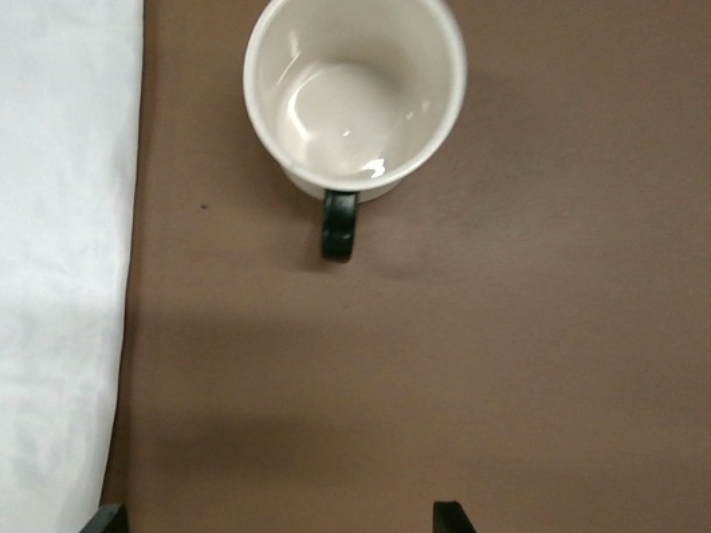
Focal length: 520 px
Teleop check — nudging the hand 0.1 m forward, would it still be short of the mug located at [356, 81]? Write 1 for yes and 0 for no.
1

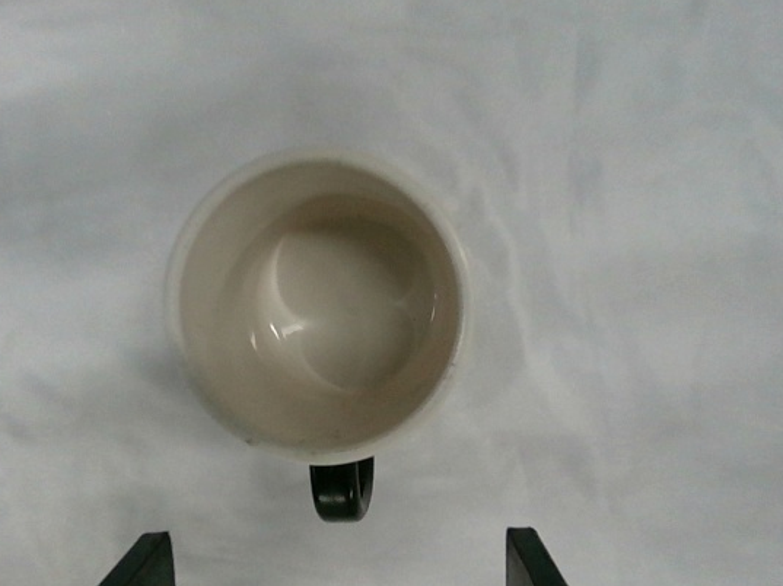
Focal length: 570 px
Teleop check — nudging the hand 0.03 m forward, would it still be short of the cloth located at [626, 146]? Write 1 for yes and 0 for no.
1

